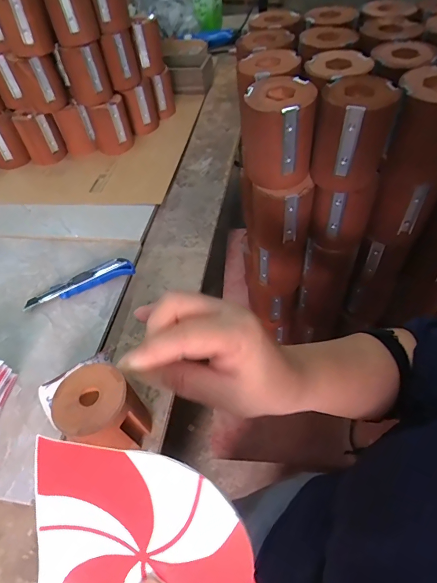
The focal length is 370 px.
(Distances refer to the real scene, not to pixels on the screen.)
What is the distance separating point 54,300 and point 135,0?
1.130m

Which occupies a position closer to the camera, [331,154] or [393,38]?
[331,154]

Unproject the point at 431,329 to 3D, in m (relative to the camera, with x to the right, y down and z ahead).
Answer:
(0.183, 0.033, 0.319)

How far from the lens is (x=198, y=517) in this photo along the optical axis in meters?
0.161

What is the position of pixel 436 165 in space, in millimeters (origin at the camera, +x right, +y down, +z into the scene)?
(255, -148, 434)

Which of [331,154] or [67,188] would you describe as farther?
[67,188]

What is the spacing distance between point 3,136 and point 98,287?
1.498ft

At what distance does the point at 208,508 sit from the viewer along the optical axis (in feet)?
0.523

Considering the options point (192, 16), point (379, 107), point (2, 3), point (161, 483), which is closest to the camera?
point (161, 483)

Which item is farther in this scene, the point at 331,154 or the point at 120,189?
the point at 120,189

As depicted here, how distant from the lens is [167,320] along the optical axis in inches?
8.39

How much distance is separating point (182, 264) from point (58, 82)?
18.80 inches

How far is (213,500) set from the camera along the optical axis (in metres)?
0.158

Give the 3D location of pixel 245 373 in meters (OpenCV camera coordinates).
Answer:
(0.016, 0.048, 0.216)

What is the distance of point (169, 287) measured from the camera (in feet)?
1.913

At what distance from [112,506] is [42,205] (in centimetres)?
67.3

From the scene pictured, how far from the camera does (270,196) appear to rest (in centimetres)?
45.7

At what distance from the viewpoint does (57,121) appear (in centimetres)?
79.4

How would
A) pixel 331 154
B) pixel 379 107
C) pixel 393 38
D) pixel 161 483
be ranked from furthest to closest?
pixel 393 38 > pixel 331 154 > pixel 379 107 > pixel 161 483

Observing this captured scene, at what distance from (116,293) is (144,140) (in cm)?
46.3

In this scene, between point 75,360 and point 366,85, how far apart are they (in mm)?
481

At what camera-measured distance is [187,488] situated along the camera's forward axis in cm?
15.9

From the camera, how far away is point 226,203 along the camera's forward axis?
100.1cm
